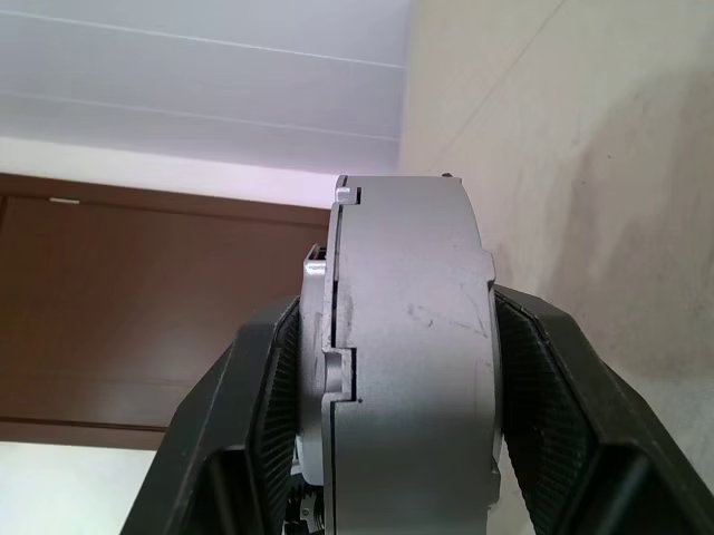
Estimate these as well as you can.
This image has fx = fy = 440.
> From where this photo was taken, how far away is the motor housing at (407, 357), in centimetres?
7.5
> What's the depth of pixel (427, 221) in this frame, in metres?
0.094
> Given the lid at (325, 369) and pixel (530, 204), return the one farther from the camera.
pixel (530, 204)
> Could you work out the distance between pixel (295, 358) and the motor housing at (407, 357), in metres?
0.022
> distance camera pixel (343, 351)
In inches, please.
3.0
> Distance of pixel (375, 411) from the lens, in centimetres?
7.4
